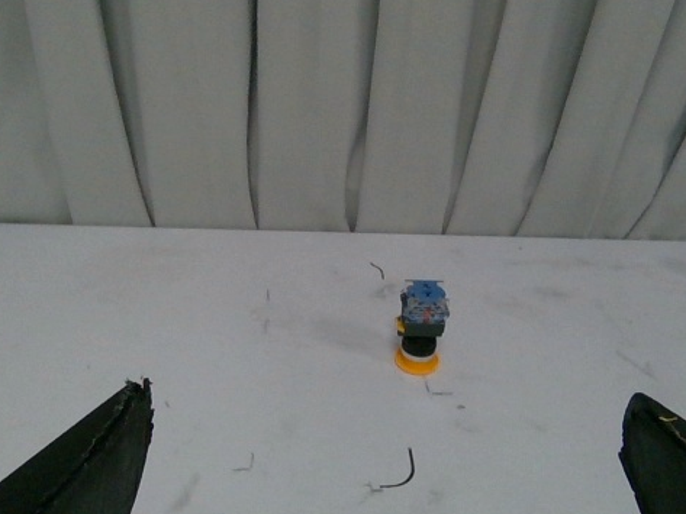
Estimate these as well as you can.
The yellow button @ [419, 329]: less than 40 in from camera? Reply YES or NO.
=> YES
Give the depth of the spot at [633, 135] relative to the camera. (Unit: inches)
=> It's about 24.6 in away.
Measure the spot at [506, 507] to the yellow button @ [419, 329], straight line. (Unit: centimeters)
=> Roughly 14.6 cm.
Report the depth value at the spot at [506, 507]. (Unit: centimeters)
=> Around 38.0 cm.
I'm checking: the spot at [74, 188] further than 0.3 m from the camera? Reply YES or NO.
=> YES
